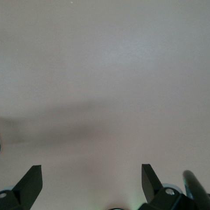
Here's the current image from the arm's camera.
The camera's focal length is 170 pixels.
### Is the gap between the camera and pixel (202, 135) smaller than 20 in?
no

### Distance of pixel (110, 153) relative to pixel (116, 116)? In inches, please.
5.7

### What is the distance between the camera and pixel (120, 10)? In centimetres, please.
55.0

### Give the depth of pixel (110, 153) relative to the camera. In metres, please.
0.635

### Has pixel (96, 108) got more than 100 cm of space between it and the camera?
no

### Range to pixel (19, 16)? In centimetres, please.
55.0

